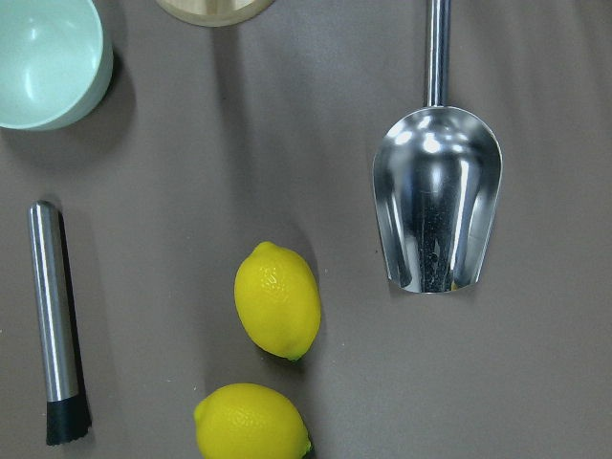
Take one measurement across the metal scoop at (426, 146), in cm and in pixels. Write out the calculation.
Actual span ≈ 8.7 cm
Edges: (381, 146), (498, 146)
Span in pixels = 498 − 381 = 117 px
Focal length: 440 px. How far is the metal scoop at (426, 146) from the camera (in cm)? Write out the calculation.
Depth = focal length × actual span ÷ span in pixels = 440 × 8.7 ÷ 117 = 32.7 cm
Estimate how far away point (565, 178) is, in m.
0.36
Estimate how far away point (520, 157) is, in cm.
36.8
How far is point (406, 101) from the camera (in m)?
0.38
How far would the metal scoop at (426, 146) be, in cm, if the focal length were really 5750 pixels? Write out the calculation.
Depth = focal length × actual span ÷ span in pixels = 5750 × 8.7 ÷ 117 = 427.6 cm
